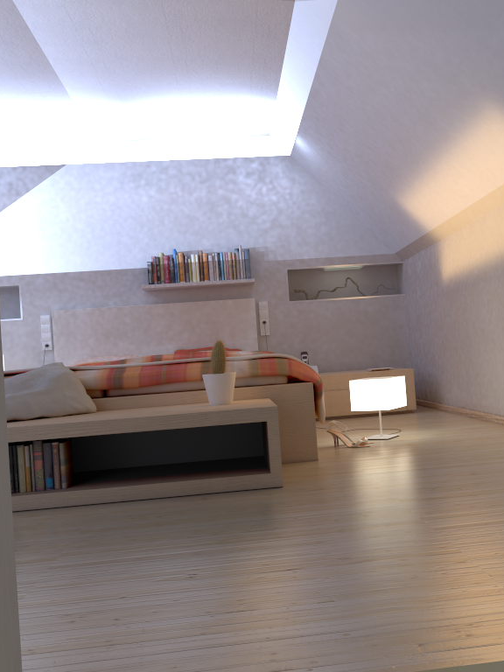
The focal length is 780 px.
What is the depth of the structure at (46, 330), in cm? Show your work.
Edges: (44, 314), (47, 350)
Actual size ~ 29.9 cm
Size in pixels = sqrt((47 - 44)**2 + (350 - 314)**2) = 36 px
Depth = focal length * actual size / size in pixels = 780 * 29.9 / 36 = 647.8 cm
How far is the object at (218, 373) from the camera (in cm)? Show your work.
Edges: (216, 341), (231, 403)
Actual size ~ 27.3 cm
Size in pixels = sqrt((231 - 216)**2 + (403 - 341)**2) = 64 px
Depth = focal length * actual size / size in pixels = 780 * 27.3 / 64 = 332.7 cm
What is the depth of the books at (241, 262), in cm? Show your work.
Edges: (240, 245), (243, 279)
Actual size ~ 28.4 cm
Size in pixels = sqrt((243 - 240)**2 + (279 - 245)**2) = 34 px
Depth = focal length * actual size / size in pixels = 780 * 28.4 / 34 = 651.5 cm
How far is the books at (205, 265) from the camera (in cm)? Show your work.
Edges: (202, 251), (203, 281)
Actual size ~ 24.7 cm
Size in pixels = sqrt((203 - 202)**2 + (281 - 251)**2) = 30 px
Depth = focal length * actual size / size in pixels = 780 * 24.7 / 30 = 642.2 cm
